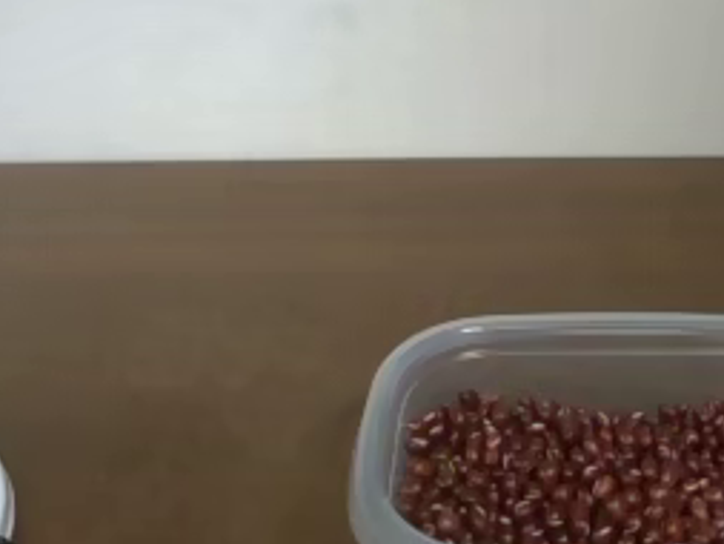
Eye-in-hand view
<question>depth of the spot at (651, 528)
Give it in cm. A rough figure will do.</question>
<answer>The z-distance from the camera to the spot at (651, 528) is 26 cm.</answer>
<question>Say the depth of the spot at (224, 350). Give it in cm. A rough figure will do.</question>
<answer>The z-distance from the camera to the spot at (224, 350) is 45 cm.</answer>
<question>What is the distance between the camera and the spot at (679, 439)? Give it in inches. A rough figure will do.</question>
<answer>The spot at (679, 439) has a depth from the camera of 12 in.</answer>
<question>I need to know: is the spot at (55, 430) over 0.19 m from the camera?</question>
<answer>Yes.</answer>
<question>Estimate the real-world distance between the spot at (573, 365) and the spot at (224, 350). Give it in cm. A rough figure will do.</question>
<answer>The direct distance between the spot at (573, 365) and the spot at (224, 350) works out to 19 cm.</answer>
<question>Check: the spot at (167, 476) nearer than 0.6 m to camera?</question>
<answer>Yes.</answer>
